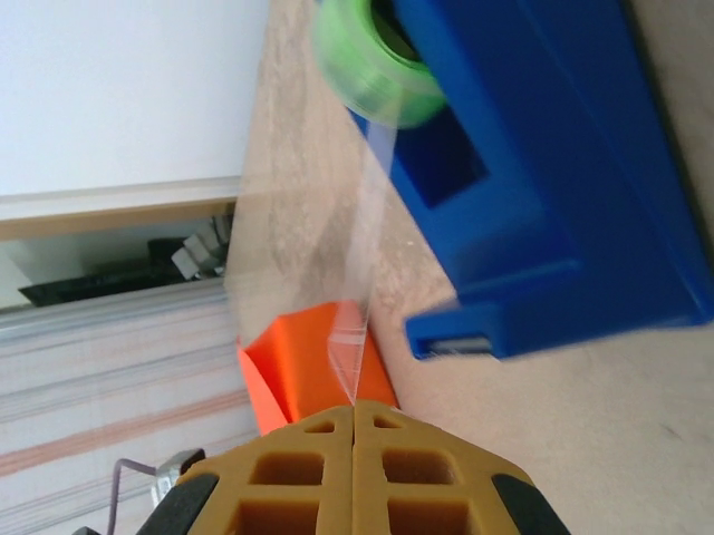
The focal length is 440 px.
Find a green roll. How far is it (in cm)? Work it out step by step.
Position in the image: (370, 64)
Endpoints: (330, 86), (409, 41)
Size in the image = sqrt((409 - 330)^2 + (86 - 41)^2) = 91 px
Real size ≈ 2.3 cm
Depth = focal length * real size / size in the image = 440 * 2.3 / 91 = 11.1 cm
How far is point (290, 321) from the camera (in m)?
0.286
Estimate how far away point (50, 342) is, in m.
0.841
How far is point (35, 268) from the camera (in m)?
3.208
